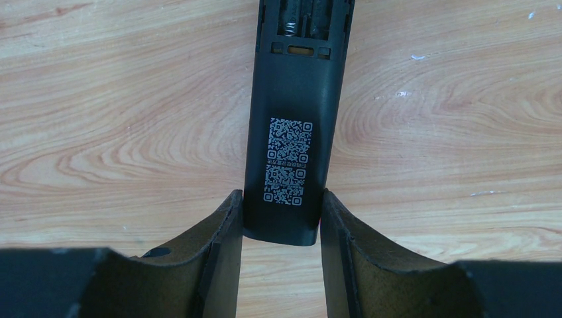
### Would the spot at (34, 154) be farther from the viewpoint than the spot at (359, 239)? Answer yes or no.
yes

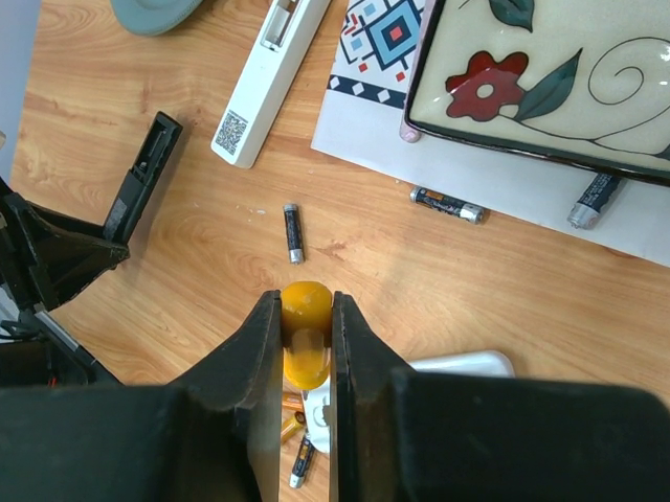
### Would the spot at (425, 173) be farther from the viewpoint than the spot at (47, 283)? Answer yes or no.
no

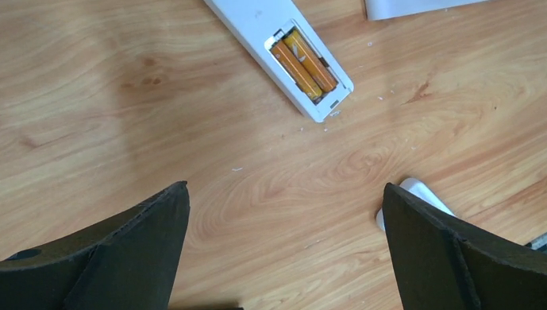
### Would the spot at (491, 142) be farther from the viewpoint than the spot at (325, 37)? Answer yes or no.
yes

